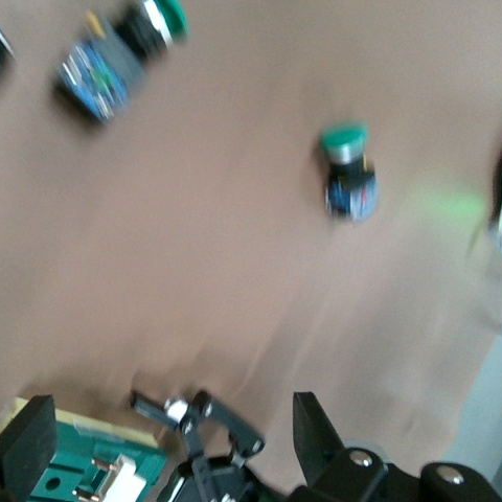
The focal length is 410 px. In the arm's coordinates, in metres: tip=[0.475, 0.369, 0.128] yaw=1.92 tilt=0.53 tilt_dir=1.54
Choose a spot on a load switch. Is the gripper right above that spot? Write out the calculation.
Load switch: pixel (89, 471)
Going straight down, the gripper lands at: (91, 291)
Offset right in the picture ≈ -0.022 m
Offset up in the picture ≈ -0.108 m
Picture right, in the arm's axes = (cos(yaw), sin(yaw)) = (cos(1.92), sin(1.92)) = (-0.342, 0.940)
Picture up, in the arm's axes = (-sin(yaw), cos(yaw)) = (-0.940, -0.342)
Move = offset right * picture right + offset up * picture up = -0.022 * (-0.342, 0.940) + (-0.108) * (-0.940, -0.342) = (0.109, 0.016) m
New position = tip + move = (0.475, 0.369) + (0.109, 0.016) = (0.584, 0.385) m
Distance to move = sqrt(0.109^2 + 0.016^2) = 0.110 m
Lined up (within 0.02 m)? 0.110 >= 0.02, so no
